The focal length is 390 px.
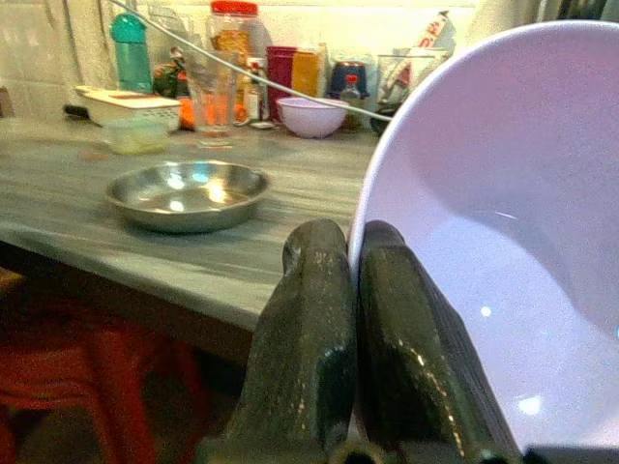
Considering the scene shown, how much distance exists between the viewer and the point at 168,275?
0.968ft

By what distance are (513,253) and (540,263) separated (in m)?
0.011

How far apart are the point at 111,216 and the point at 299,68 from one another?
1.899 feet

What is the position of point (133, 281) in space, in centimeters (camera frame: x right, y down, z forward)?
(-13.5, 4.2, 30.2)

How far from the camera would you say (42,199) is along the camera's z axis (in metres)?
0.422

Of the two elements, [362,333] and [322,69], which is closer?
[362,333]

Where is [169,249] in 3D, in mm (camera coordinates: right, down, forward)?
(-117, 20, 329)

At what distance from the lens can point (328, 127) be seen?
0.754 metres

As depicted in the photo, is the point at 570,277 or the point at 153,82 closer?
the point at 570,277

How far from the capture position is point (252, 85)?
86.0 centimetres

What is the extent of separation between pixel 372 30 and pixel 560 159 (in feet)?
2.725

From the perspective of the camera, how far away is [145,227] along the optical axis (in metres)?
0.357

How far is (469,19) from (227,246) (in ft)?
2.308

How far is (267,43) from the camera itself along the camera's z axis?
937mm

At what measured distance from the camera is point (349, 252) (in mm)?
79

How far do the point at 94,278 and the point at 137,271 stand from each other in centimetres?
5.7

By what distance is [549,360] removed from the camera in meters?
0.129

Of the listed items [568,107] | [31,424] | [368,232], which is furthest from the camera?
[31,424]

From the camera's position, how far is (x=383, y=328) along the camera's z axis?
0.061 metres

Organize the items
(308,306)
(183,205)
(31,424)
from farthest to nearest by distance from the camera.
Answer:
(31,424), (183,205), (308,306)

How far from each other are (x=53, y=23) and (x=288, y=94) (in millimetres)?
793

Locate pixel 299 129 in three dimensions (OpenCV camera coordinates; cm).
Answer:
(-2.0, -18.8, 75.8)
